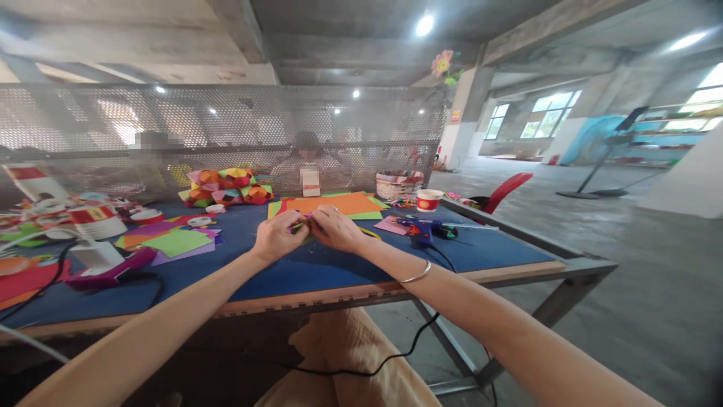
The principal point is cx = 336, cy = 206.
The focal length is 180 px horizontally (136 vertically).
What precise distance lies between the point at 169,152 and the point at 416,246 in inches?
58.58

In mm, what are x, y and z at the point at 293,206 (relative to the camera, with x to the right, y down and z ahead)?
(-147, 1, 620)

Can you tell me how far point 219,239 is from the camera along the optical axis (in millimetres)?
436

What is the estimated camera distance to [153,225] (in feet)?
1.733

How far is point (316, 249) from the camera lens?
1.243 feet

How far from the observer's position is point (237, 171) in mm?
608

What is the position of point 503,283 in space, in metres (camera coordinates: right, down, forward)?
(0.288, 0.174, 0.306)

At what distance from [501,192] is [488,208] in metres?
0.154

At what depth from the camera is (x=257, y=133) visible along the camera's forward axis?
6.117m

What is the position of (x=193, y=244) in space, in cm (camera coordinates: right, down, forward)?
(-32.8, 11.5, 41.2)

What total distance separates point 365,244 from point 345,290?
0.095 metres

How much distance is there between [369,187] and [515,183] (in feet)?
3.097

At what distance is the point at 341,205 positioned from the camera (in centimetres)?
61.1

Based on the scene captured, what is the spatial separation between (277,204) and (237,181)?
0.557 feet

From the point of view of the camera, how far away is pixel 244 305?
255 millimetres

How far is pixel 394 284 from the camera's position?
28.1 cm

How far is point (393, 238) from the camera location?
414mm
